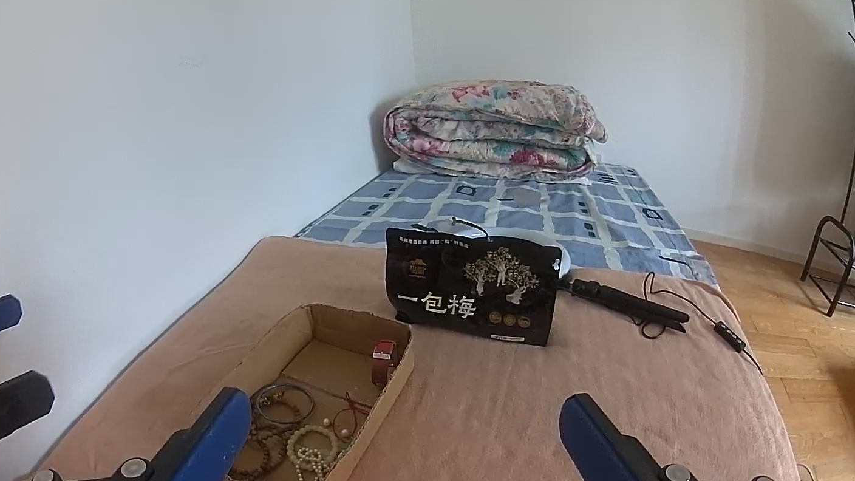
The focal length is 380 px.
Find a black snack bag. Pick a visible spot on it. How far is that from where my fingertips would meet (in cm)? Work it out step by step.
Where the fingertips would meet: at (404, 385), depth ≈ 12.9 cm
Black snack bag: at (472, 294), depth ≈ 49.5 cm
Ahead = object depth − fingertip depth = 49.5 − 12.9 = 36.6 cm
Right of the fingertips ≈ 9.4 cm
Down from the fingertips ≈ -2.0 cm
Distance = √(ahead² + right² + down²) = √(36.6² + 9.4² + (-2.0)²) = 37.8 cm
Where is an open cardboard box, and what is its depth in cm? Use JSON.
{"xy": [387, 388], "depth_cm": 36.9}
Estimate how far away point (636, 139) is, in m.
1.349
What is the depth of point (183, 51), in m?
0.478
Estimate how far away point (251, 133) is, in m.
0.704
